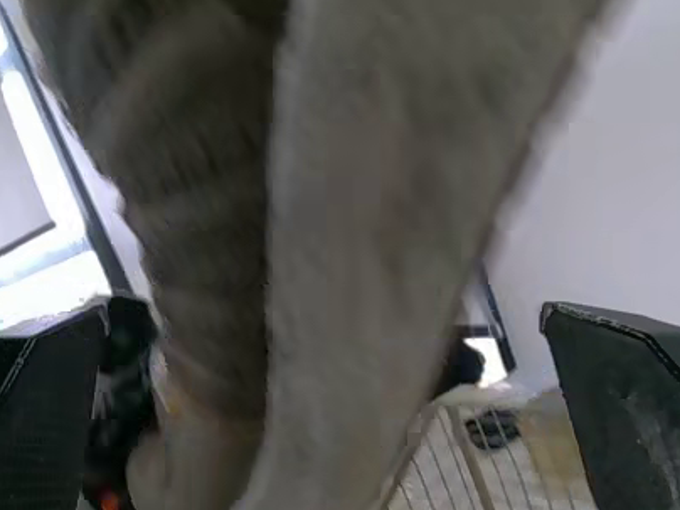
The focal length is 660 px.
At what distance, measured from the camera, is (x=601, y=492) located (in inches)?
3.53

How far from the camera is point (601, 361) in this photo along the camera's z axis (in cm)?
9.4

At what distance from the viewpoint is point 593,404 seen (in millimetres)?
95

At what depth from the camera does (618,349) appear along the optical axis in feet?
0.295

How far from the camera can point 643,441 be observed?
0.265ft

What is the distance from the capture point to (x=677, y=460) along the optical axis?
0.074m

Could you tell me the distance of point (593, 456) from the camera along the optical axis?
9.3 centimetres

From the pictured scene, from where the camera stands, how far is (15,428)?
0.224 ft
